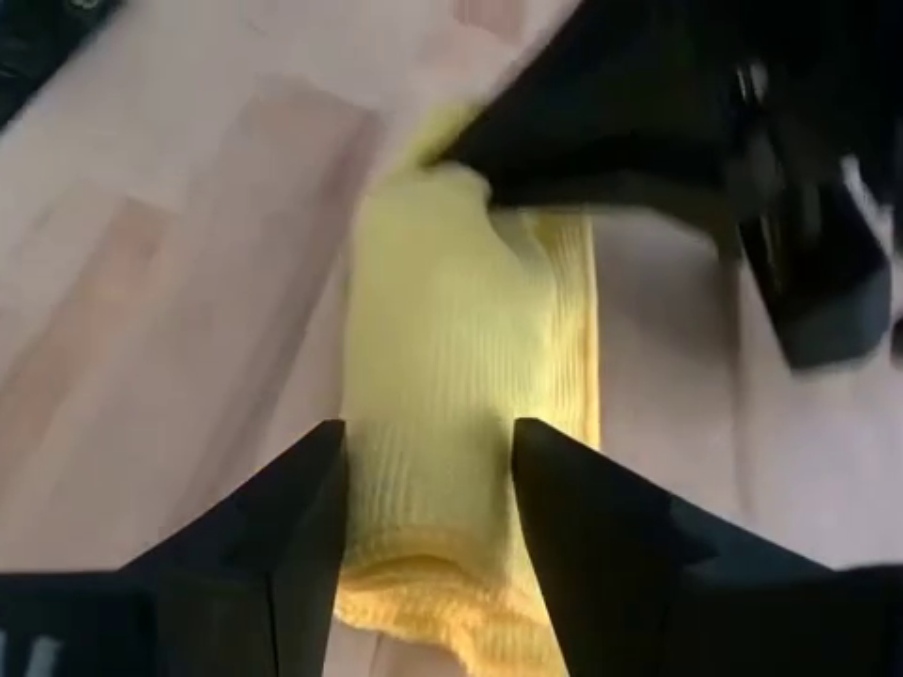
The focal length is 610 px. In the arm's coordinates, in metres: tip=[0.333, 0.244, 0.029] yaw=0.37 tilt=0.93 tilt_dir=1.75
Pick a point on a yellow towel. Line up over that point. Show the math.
Yellow towel: at (471, 350)
Spot straight below the gripper: (431, 444)
Gap right in the image ≈ 0.010 m
Gap up in the image ≈ 0.021 m
Image right, in the arm's axes = (cos(yaw), sin(yaw)) = (cos(0.37), sin(0.37)) = (0.932, 0.362)
Image up, in the arm's axes = (-sin(yaw), cos(yaw)) = (-0.362, 0.932)
Move = gap right × image right + gap up × image up = 0.010 × (0.932, 0.362) + 0.021 × (-0.362, 0.932) = (0.002, 0.023) m
Target = tip + move = (0.333, 0.244) + (0.002, 0.023) = (0.335, 0.267) m
Distance to move = √(0.002² + 0.023²) = 0.023 m
Lined up before the move (within 0.02 m)? 0.023 ≥ 0.02, so no
